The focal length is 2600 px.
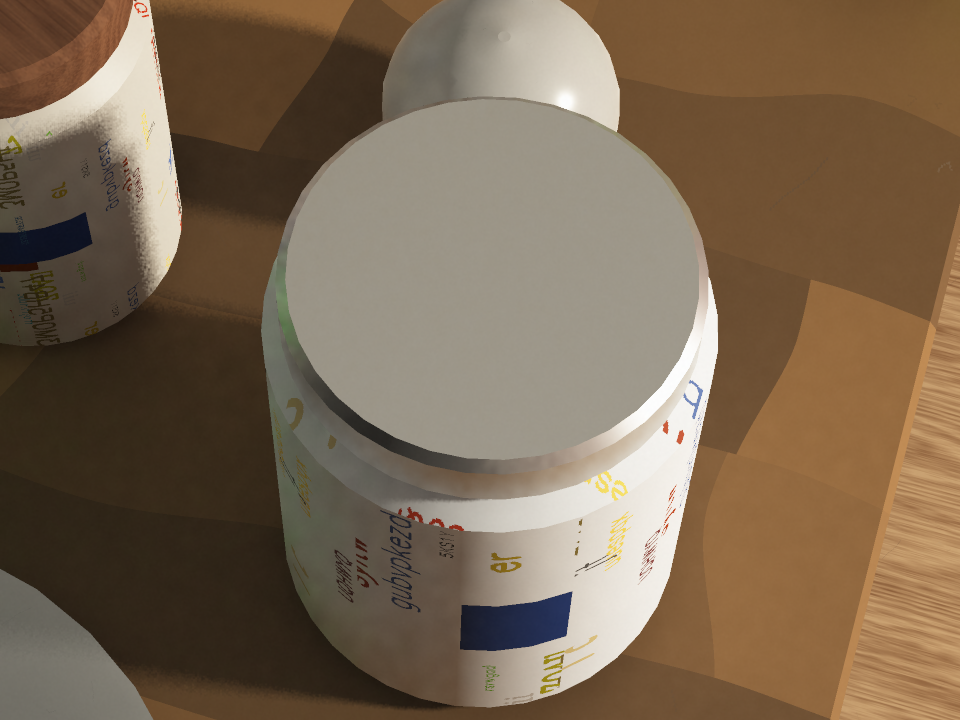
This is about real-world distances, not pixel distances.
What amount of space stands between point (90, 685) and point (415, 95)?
6.02 inches

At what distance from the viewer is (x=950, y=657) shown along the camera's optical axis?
1.268 meters

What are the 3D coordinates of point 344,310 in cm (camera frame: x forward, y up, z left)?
(48.7, 0.9, 2.5)

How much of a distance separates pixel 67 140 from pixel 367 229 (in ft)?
0.271

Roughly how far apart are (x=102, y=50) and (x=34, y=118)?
2.0 centimetres

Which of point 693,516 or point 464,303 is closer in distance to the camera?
point 464,303

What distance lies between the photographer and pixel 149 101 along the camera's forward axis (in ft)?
1.853

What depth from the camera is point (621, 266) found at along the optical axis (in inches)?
19.40

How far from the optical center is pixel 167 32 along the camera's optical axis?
0.661 meters

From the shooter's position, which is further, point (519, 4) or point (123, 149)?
point (519, 4)

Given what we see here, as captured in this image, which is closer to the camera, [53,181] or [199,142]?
[53,181]

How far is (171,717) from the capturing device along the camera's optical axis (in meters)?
0.576

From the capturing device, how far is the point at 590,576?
52.0cm

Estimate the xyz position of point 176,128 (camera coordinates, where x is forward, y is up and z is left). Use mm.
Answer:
(648, 58, 76)

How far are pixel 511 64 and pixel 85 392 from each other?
12.7cm

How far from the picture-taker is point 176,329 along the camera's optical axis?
2.038ft

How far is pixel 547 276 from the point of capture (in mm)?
491
